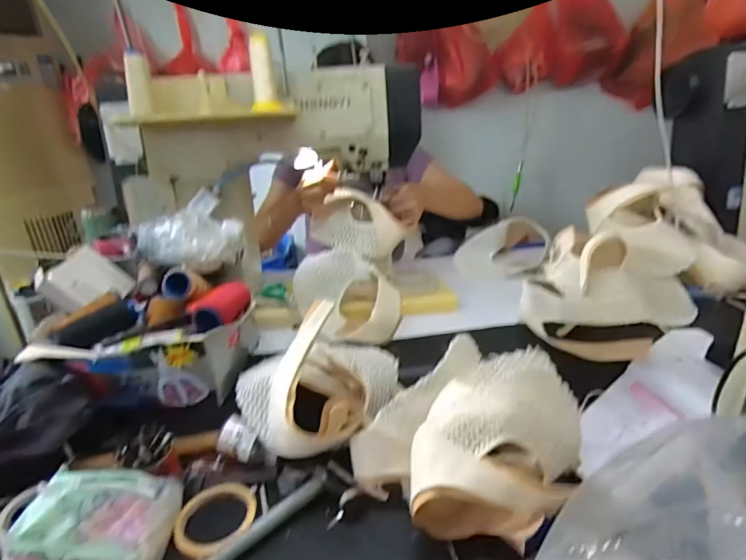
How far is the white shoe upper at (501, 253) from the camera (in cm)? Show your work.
Edge pixels: (459, 247), (549, 247)
Physical span ≈ 22.0 cm
Span in the image = 549 − 459 = 90 px
Focal length ≈ 450 px
Distance from the camera = focal length × physical span / span in the image = 450 × 22.0 / 90 = 110.0 cm
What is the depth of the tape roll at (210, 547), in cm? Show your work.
Edge pixels: (175, 548), (252, 489)
Physical span ≈ 11.8 cm
Span in the image = √((252 − 175)² + (548 − 489)²) = 97 px
Distance from the camera = focal length × physical span / span in the image = 450 × 11.8 / 97 = 54.7 cm
